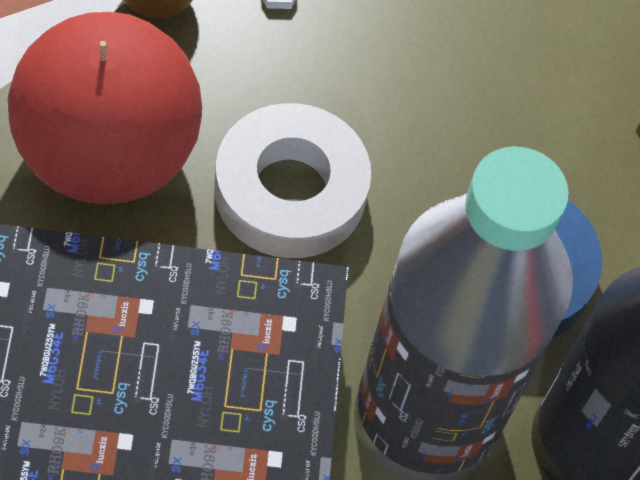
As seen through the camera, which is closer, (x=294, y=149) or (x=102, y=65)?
(x=102, y=65)

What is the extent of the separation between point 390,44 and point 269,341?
0.18 m

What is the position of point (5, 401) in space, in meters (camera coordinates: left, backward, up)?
(0.120, -0.616, -0.062)

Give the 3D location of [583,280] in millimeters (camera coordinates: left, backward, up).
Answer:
(-111, -680, -17)

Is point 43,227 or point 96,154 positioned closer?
point 96,154

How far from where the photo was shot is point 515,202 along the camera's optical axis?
49.4 centimetres

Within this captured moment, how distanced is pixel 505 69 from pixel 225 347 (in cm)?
20.8

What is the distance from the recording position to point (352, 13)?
0.76m

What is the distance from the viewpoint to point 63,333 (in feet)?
2.07

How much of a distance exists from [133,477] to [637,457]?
19.0 cm

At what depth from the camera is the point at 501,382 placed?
22.00 inches

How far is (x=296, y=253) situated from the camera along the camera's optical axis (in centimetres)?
68.9

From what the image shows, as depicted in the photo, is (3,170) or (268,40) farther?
(268,40)

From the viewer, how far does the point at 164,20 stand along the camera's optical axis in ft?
2.44

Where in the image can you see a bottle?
(466,320)

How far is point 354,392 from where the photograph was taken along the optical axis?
0.67m

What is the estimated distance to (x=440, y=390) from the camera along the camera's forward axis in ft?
1.86

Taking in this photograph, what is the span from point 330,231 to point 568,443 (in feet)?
0.45
